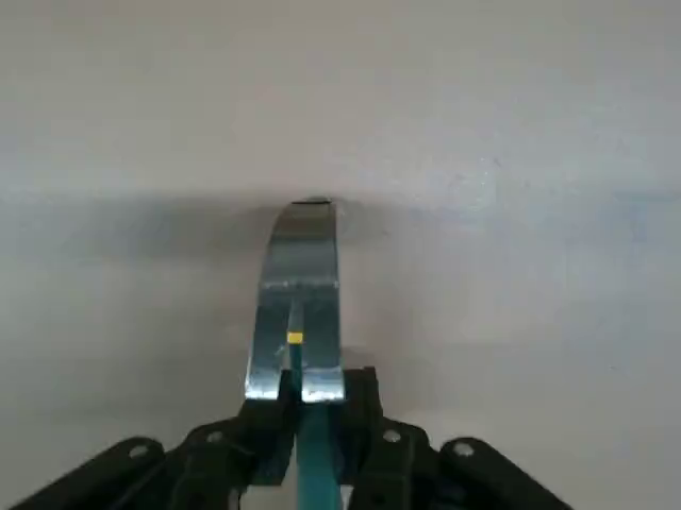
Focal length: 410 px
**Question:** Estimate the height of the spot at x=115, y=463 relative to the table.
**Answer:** 10.5 centimetres

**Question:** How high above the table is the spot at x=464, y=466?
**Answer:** 10.4 centimetres

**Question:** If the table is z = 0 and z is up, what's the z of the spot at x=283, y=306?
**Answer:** 6.9 centimetres

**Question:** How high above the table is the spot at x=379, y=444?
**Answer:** 9.7 centimetres

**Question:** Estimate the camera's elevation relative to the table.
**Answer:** 19.1 centimetres

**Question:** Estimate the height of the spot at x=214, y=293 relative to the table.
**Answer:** 0.0 centimetres

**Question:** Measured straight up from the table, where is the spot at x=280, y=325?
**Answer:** 7.1 centimetres

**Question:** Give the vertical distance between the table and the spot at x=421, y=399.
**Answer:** 0.0 centimetres

